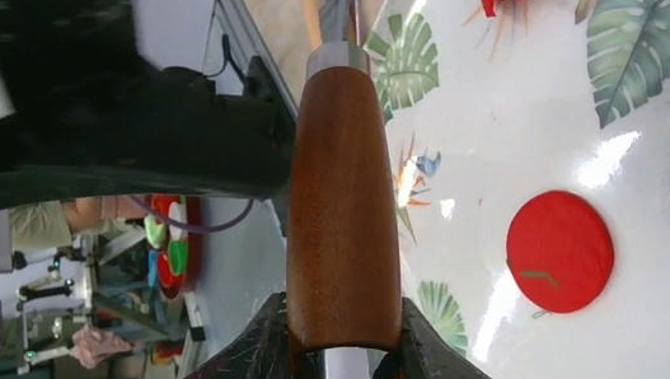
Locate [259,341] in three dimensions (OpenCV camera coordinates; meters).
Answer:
(-0.014, 0.029, 0.105)

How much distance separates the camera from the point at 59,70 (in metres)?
0.19

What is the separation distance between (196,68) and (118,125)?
77.8cm

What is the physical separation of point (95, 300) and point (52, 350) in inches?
15.82

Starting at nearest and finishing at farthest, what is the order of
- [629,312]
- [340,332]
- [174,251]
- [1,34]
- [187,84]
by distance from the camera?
[340,332]
[1,34]
[187,84]
[629,312]
[174,251]

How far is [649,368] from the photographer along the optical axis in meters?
0.24

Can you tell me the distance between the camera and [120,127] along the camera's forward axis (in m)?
0.18

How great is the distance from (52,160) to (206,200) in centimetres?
75.0

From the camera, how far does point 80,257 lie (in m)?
2.92

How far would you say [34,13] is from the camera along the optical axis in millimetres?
170

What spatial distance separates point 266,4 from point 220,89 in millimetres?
202

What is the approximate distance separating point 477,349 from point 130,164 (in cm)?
25.1

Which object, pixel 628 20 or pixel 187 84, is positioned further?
pixel 628 20

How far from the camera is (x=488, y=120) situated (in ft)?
1.08

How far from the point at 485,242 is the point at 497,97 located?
87 millimetres

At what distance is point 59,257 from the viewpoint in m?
2.94

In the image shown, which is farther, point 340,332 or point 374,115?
point 374,115

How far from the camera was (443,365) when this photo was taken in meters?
0.09

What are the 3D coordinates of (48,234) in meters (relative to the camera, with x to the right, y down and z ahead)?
(-0.837, 0.135, 1.638)

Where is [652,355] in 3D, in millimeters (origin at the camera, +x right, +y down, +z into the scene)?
(144, 75, 235)

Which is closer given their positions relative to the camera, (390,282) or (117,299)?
(390,282)

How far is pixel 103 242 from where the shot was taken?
3.01m

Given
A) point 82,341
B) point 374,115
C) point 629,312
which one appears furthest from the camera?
point 82,341
